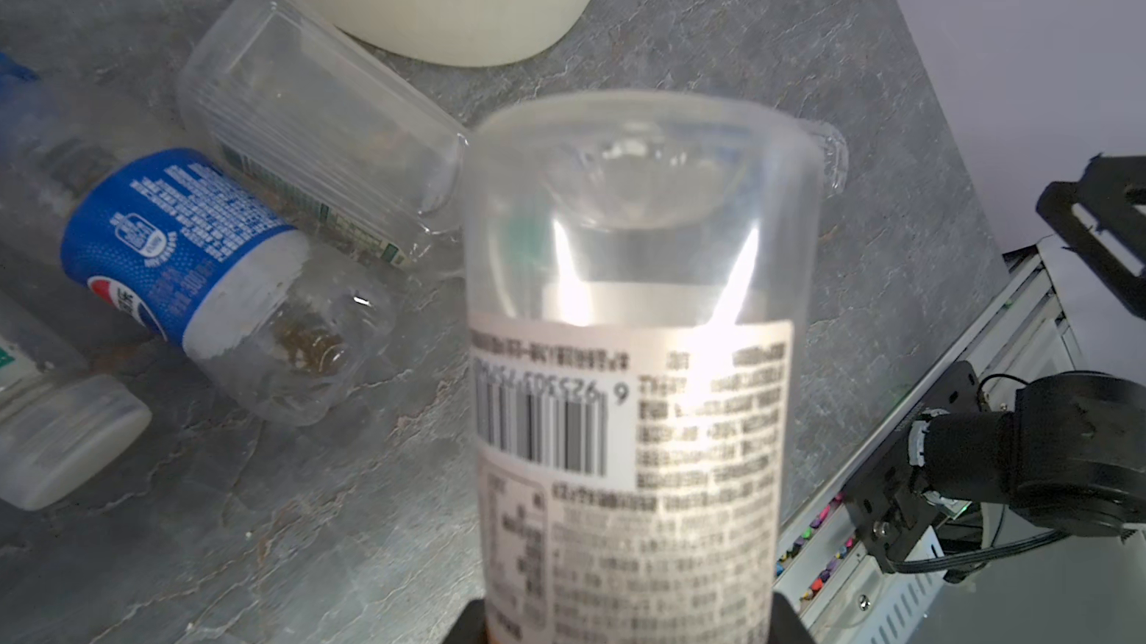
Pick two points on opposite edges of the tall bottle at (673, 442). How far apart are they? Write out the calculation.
Actual span ≈ 4.3 cm
Endpoints: (477, 442), (785, 442)
Span in pixels = 785 - 477 = 308 px
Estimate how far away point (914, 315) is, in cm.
43.3
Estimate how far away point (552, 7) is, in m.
0.255
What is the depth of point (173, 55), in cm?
21.5
